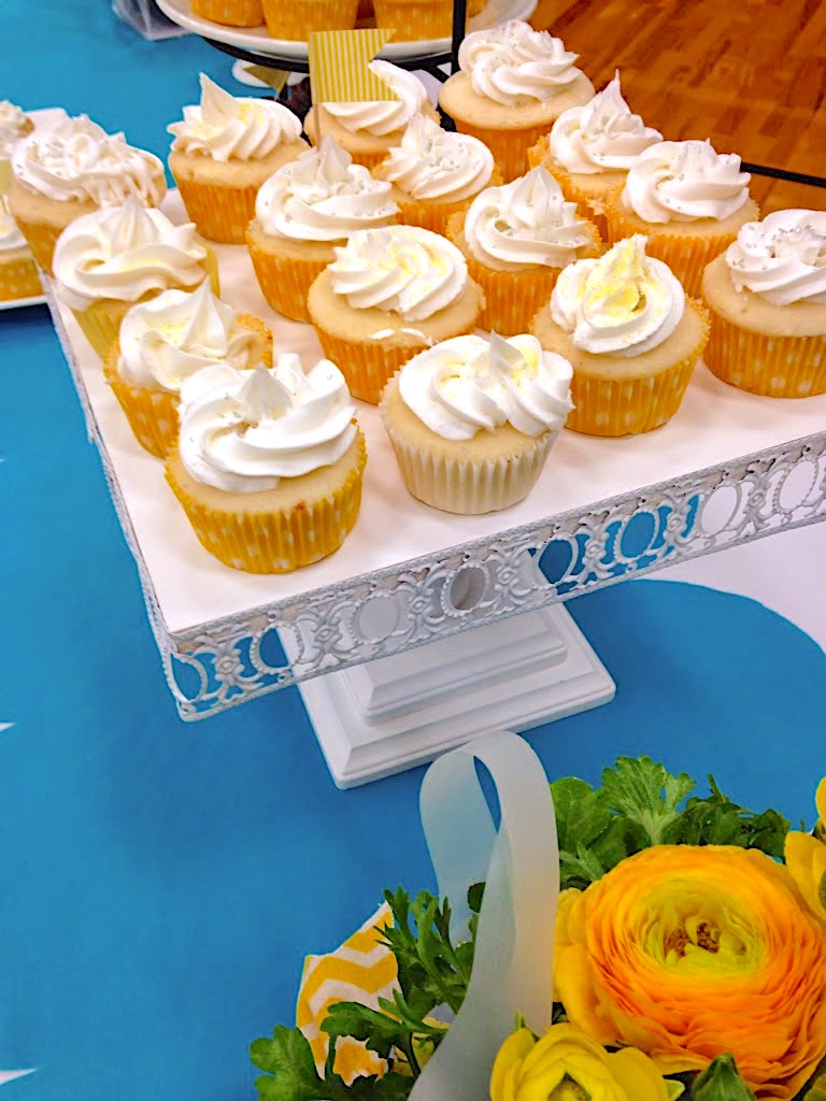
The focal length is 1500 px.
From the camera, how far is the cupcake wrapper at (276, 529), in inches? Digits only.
20.6

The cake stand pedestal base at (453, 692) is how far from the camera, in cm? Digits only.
69.4

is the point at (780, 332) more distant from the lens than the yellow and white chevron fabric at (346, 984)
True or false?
True.

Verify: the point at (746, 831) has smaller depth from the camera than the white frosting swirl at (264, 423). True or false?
True.

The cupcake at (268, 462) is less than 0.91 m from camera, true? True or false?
True.

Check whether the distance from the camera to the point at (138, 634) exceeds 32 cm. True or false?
True.

